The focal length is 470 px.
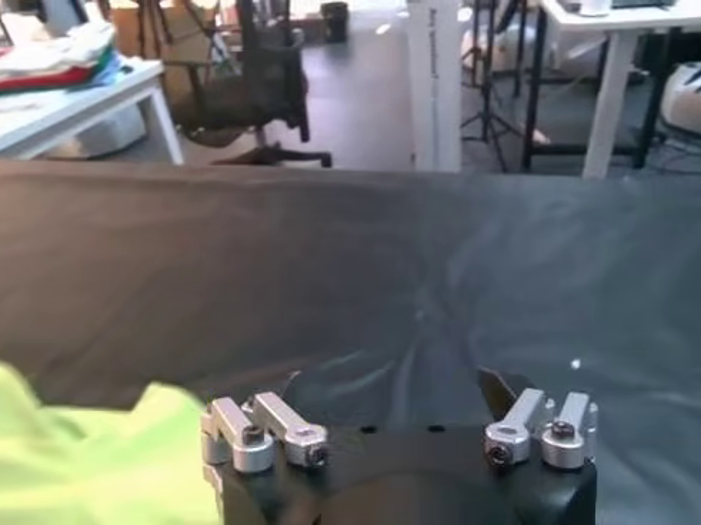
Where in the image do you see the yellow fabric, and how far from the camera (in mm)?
[39, 457], 263 mm

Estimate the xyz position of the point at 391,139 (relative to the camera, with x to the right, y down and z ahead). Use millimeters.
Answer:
(237, -698, 2668)

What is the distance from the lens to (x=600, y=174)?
1333 mm

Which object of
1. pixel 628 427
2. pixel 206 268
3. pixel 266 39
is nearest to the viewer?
pixel 628 427

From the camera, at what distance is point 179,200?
1.819 feet

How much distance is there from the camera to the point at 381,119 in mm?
2926

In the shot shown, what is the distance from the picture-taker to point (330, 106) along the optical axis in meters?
3.197

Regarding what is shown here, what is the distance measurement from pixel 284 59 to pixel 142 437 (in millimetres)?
1881

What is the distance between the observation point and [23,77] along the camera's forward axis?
1.012m

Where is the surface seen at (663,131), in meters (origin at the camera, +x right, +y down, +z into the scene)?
(1.577, -0.658, 2.298)

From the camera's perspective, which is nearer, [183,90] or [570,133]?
[183,90]

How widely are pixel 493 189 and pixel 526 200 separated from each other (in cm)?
4.0

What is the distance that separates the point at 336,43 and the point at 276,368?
4805mm

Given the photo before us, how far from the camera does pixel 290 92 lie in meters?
1.984

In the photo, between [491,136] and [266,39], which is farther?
[491,136]

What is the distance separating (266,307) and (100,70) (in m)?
0.954

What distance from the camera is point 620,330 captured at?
321mm

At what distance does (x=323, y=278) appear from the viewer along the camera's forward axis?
16.05 inches
